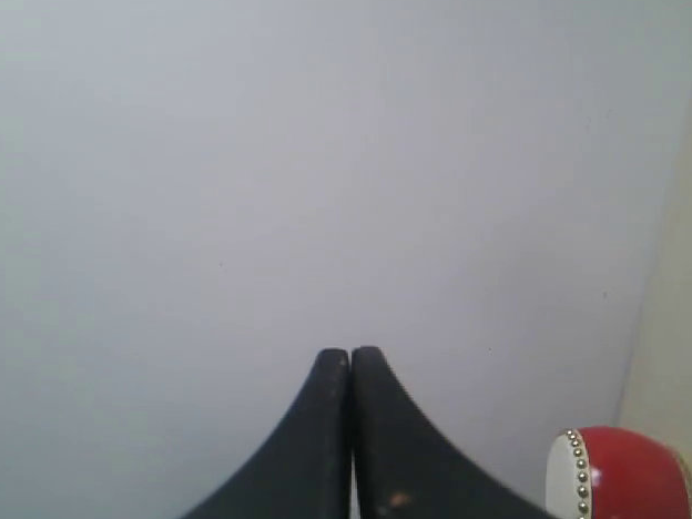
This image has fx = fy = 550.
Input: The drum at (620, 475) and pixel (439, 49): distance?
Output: 17.7 inches
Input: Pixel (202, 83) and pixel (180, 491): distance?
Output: 20.2 inches
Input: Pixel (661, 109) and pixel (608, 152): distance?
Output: 2.7 inches
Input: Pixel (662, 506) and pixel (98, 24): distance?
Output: 28.1 inches
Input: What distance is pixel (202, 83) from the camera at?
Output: 23.1 inches
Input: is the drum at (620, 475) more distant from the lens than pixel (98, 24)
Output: no
